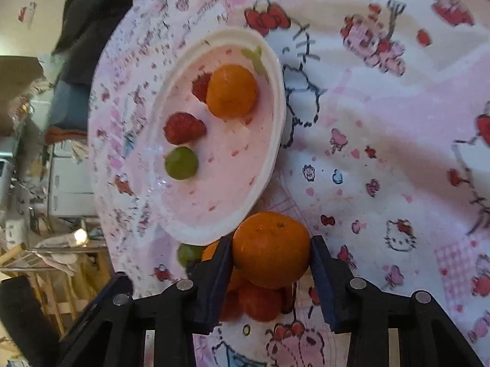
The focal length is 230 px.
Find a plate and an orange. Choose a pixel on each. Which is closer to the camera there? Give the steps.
Plate: at (202, 208), depth ≈ 20.1 cm
Orange: at (271, 244), depth ≈ 10.9 cm
Compare the depths: 10.9 < 20.1
Answer: orange
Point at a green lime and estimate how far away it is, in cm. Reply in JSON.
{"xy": [182, 161], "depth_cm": 20.0}
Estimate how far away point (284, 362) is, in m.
0.122
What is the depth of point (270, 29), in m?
0.152
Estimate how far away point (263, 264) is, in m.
0.106
